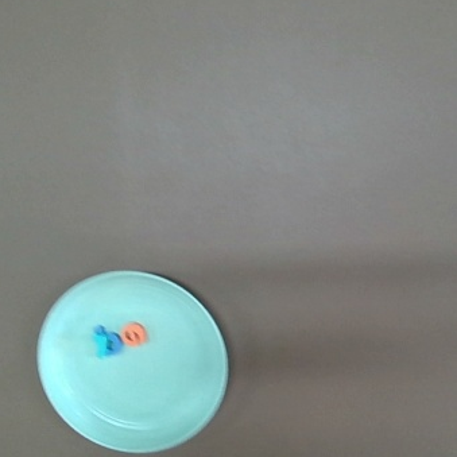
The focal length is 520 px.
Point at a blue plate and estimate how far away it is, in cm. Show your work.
Location: (144, 398)
Edge pixels: (38, 361), (227, 361)
Span in the image = 227 − 38 = 189 px
Real span ≈ 20.1 cm
Depth = focal length × real span / span in the image = 520 × 20.1 / 189 = 55.3 cm
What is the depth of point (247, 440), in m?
0.579
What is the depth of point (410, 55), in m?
0.496
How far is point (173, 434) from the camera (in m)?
0.563
